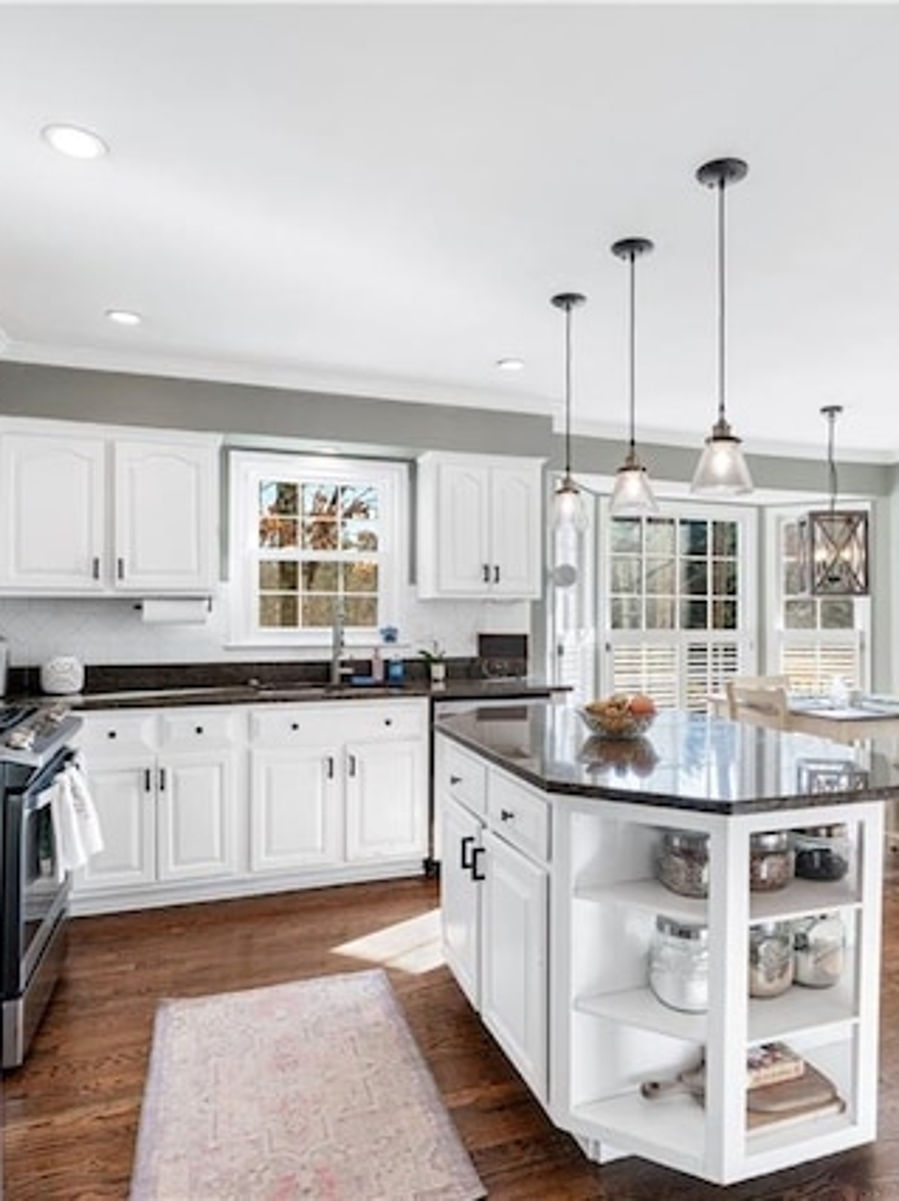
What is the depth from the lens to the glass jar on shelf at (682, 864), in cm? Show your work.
Edge pixels: (682, 829), (682, 896)
Physical size across the view ≈ 15.8 cm
Size in the image = 896 − 829 = 67 px
Focal length ≈ 840 px
Depth = focal length × physical size / size in the image = 840 × 15.8 / 67 = 198.1 cm
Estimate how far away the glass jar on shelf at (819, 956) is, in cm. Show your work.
Edge pixels: (819, 914), (819, 989)
Physical size across the view ≈ 18.6 cm
Size in the image = 989 − 914 = 75 px
Depth = focal length × physical size / size in the image = 840 × 18.6 / 75 = 208.3 cm
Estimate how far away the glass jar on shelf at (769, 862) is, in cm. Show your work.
Edge pixels: (772, 831), (772, 891)
Physical size across the view ≈ 14.3 cm
Size in the image = 891 − 831 = 60 px
Depth = focal length × physical size / size in the image = 840 × 14.3 / 60 = 200.2 cm
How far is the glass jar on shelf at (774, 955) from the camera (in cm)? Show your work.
Edge pixels: (771, 922), (772, 998)
Physical size across the view ≈ 18.4 cm
Size in the image = √((772 − 771)² + (998 − 922)²) = 76 px
Depth = focal length × physical size / size in the image = 840 × 18.4 / 76 = 203.4 cm
